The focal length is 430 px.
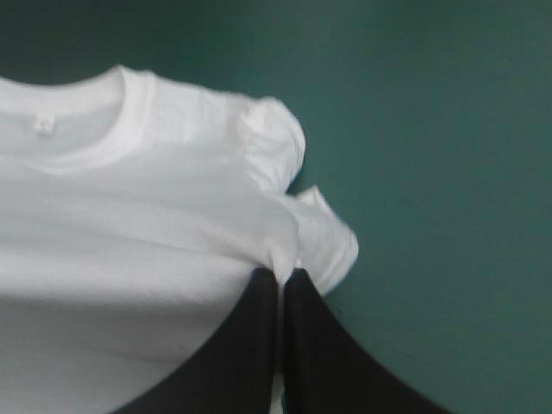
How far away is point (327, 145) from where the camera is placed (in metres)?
0.362

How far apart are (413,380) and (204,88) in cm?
28.9

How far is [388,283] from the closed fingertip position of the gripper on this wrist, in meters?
0.236

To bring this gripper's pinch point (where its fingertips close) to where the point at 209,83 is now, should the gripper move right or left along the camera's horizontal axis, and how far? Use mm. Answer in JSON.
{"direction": "left", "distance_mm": 60}

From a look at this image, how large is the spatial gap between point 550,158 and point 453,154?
7.7cm

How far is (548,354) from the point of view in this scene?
12.57 inches

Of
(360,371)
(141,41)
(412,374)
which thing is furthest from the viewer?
(141,41)

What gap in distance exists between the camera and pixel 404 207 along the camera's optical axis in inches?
13.70

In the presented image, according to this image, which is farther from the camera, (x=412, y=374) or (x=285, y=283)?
(x=412, y=374)

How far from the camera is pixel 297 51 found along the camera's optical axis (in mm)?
381

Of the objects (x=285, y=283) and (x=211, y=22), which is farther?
(x=211, y=22)

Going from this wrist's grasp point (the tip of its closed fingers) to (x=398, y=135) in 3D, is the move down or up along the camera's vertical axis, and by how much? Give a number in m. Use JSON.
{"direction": "up", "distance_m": 0.075}

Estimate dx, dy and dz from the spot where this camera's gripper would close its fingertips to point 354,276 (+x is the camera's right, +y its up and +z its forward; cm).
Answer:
(6.1, -3.9, 21.6)

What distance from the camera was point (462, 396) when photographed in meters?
0.317

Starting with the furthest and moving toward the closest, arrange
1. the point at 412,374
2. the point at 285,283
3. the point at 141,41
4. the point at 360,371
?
1. the point at 141,41
2. the point at 412,374
3. the point at 285,283
4. the point at 360,371

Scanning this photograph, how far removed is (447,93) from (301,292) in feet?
1.039

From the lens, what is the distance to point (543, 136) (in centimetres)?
35.3

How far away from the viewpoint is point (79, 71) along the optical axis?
0.387 meters

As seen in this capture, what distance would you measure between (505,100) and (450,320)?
0.615ft

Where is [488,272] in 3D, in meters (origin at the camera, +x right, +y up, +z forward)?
(0.166, -0.067, 0.334)

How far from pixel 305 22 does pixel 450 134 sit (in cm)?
16.1

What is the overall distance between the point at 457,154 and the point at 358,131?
8.3cm

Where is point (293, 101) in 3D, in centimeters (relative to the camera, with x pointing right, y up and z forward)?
(1.6, 7.5, 37.1)

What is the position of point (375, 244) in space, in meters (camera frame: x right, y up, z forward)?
(0.081, -0.046, 0.343)

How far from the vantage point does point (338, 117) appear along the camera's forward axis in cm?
36.6

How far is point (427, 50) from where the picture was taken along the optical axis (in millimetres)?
375

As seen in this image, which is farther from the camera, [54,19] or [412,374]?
[54,19]
